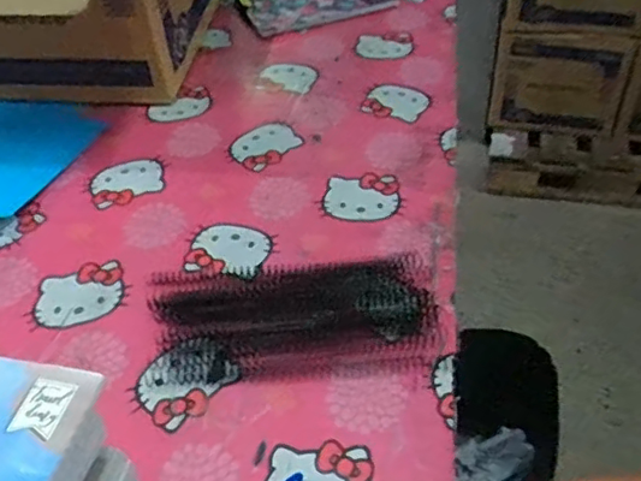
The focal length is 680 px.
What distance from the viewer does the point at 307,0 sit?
1010 mm

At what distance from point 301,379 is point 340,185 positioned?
9.58 inches

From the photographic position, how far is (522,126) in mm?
1900

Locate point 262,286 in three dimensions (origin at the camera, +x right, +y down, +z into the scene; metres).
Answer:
(-0.052, 0.042, 0.612)

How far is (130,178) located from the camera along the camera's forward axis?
738mm

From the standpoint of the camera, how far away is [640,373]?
1609mm

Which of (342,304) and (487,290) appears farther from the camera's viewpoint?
(487,290)

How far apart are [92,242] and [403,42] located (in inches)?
19.40

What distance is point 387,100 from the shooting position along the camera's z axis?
82.1cm

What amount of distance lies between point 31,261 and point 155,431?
239mm

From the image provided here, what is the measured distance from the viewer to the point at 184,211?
0.702 m

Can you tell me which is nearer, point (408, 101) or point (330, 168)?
point (330, 168)

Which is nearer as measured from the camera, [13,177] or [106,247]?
[106,247]

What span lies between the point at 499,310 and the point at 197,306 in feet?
4.036

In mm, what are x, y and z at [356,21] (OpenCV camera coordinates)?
(52, -314, 967)

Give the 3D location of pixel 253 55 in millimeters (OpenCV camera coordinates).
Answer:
(-91, -249, 913)

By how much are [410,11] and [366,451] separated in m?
0.689

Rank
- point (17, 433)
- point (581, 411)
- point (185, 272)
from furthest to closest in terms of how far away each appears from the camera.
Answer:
point (581, 411) > point (185, 272) > point (17, 433)

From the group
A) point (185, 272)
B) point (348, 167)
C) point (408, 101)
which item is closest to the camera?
point (185, 272)

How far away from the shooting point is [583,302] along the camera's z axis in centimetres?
170.4

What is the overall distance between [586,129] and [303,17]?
1.254 meters

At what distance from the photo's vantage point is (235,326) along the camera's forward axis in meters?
0.581

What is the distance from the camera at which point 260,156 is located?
76.1 cm
